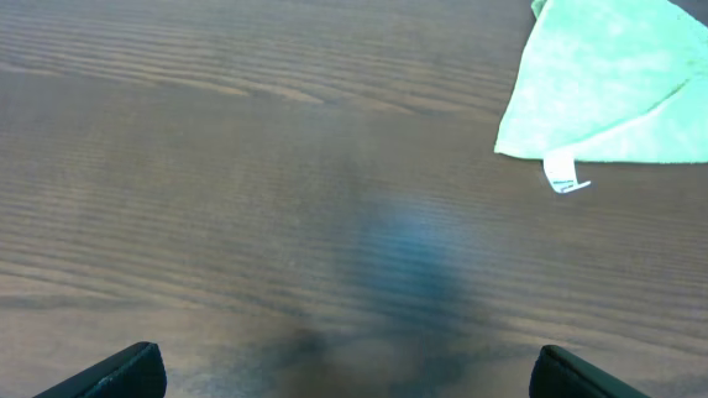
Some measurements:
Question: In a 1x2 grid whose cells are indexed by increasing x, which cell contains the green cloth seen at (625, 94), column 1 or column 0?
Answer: column 1

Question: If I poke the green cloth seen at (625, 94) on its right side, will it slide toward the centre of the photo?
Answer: yes

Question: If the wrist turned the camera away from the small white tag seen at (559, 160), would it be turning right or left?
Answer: left

